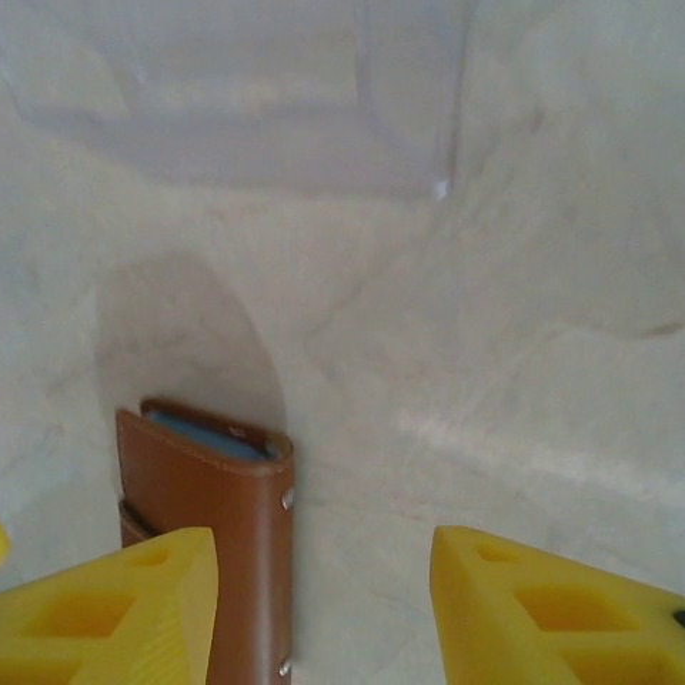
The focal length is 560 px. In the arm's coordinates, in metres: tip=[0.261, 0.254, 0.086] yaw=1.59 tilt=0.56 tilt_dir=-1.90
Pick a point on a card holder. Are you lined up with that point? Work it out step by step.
Card holder: at (184, 481)
Where the gripper would land: (458, 406)
Error right in the picture ≈ -0.085 m
Error up in the picture ≈ -0.035 m
Picture right, in the arm's axes = (cos(yaw), sin(yaw)) = (cos(1.59), sin(1.59)) = (-0.019, 1.000)
Picture up, in the arm's axes = (-sin(yaw), cos(yaw)) = (-1.000, -0.019)
Move = error right × picture right + error up × picture up = -0.085 × (-0.019, 1.000) + (-0.035) × (-1.000, -0.019) = (0.037, -0.084) m
New position = tip + move = (0.261, 0.254) + (0.037, -0.084) = (0.298, 0.170) m
Distance to move = √(0.037² + (-0.084)²) = 0.092 m
Lined up (within 0.02 m)? 0.092 ≥ 0.02, so no
